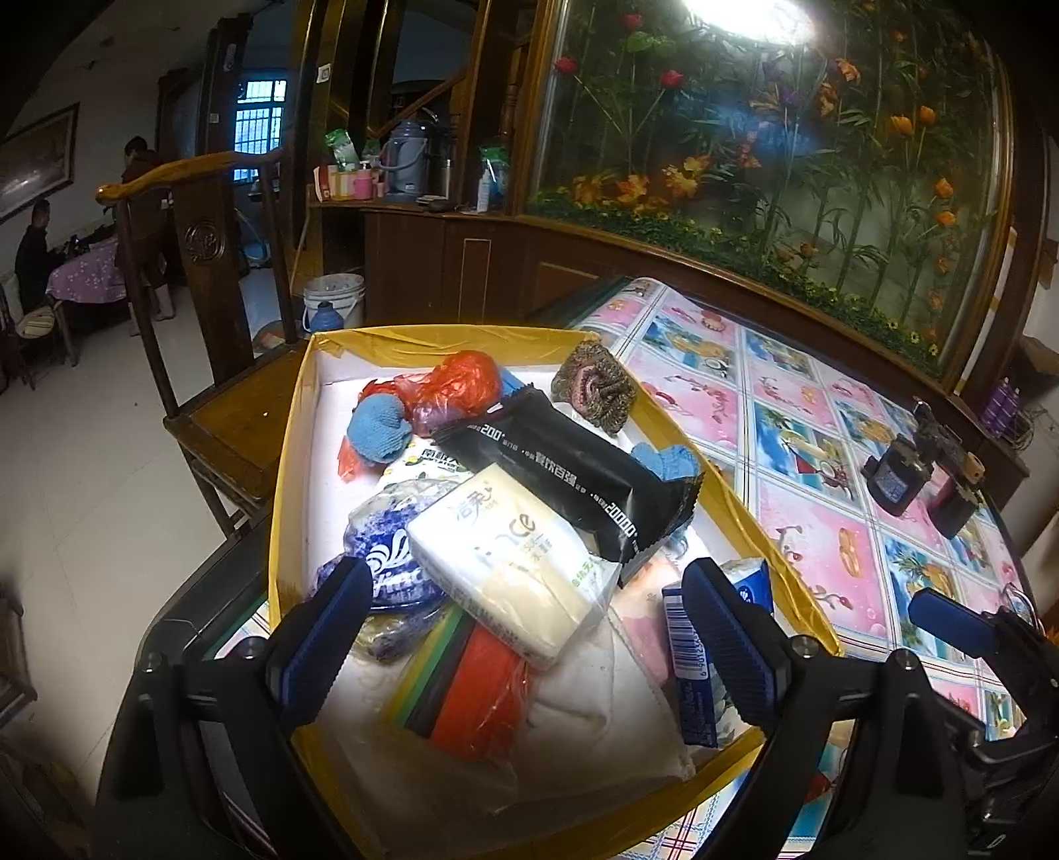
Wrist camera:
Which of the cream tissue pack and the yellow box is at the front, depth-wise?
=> The cream tissue pack is closer.
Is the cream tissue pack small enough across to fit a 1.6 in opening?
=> Nope
